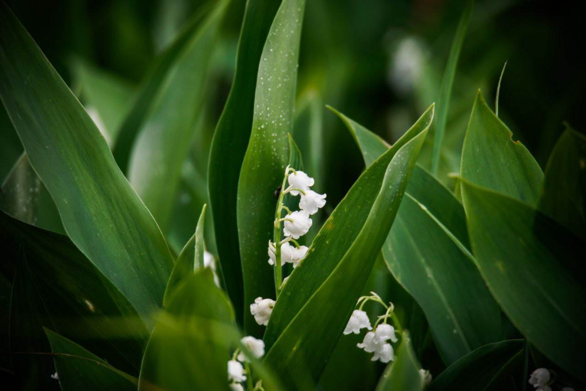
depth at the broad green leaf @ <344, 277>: 209 mm
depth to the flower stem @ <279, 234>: 224 mm
